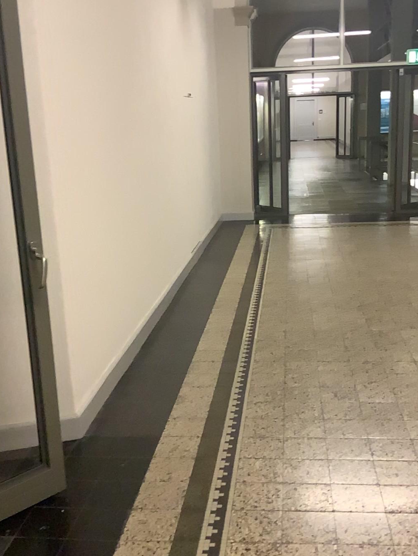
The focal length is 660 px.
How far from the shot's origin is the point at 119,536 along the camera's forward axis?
2.50 m

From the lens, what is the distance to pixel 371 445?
10.1 ft

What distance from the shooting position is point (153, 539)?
2.47 meters

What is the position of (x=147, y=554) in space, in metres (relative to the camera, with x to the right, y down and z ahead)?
(-0.22, 0.98, 2.38)

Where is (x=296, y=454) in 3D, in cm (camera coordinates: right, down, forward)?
(40, 81, 302)

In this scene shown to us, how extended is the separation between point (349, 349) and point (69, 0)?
2.66 metres

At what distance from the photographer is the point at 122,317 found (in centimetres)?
433

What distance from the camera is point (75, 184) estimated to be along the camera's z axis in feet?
11.1

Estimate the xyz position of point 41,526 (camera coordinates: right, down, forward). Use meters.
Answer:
(-0.64, 0.95, 2.58)

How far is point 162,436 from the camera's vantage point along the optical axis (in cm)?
326

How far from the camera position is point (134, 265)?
463 cm

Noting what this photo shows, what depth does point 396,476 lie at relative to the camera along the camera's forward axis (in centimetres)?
279

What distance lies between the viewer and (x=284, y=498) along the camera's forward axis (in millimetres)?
2683

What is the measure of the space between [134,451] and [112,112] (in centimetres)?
212

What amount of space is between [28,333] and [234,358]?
184 centimetres
